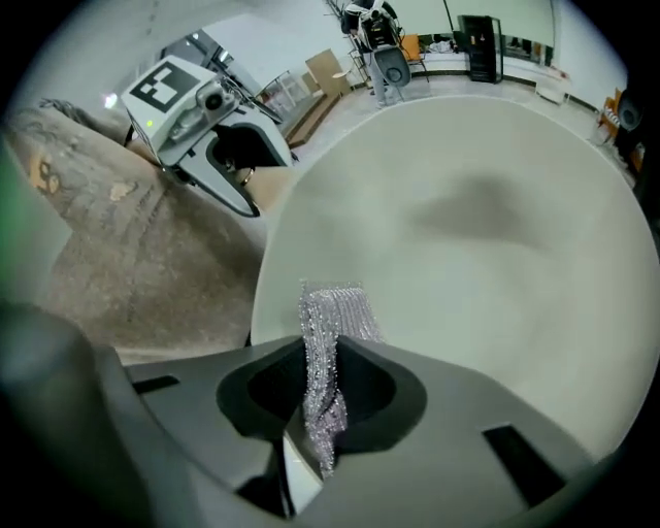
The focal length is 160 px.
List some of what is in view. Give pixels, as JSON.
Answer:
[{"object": "silver mesh scrubber", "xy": [332, 321]}]

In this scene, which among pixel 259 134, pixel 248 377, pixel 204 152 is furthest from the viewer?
pixel 259 134

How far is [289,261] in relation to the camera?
122 mm

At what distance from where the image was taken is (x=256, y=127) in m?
0.129

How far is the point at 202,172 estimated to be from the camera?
11.1 centimetres

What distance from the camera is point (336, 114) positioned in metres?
2.078

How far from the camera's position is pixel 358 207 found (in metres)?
0.153

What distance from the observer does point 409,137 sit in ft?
0.398

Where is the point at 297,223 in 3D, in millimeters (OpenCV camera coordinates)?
(-26, -31, 128)

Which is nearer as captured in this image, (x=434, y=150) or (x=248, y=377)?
(x=248, y=377)

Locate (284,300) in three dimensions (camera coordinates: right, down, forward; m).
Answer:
(-0.033, 0.031, 0.113)

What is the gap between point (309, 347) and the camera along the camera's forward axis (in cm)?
9.0

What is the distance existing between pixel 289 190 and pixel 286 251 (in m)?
0.053

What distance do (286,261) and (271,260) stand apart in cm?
1.2

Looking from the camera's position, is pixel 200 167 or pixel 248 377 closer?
pixel 248 377

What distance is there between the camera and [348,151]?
4.95 inches

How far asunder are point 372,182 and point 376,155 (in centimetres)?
2.7

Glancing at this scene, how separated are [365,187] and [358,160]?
2.8 centimetres
